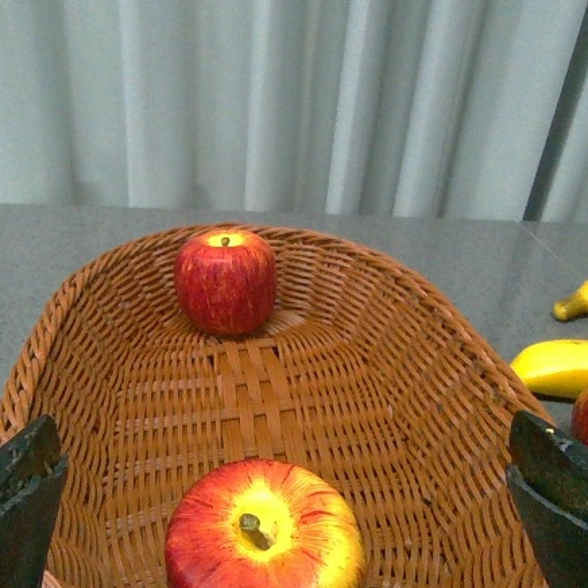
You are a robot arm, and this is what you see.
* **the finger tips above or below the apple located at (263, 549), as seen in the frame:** above
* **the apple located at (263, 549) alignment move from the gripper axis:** right: 0.3 centimeters / down: 8.5 centimeters
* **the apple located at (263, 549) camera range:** 17.3 centimeters
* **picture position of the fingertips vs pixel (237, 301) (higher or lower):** lower
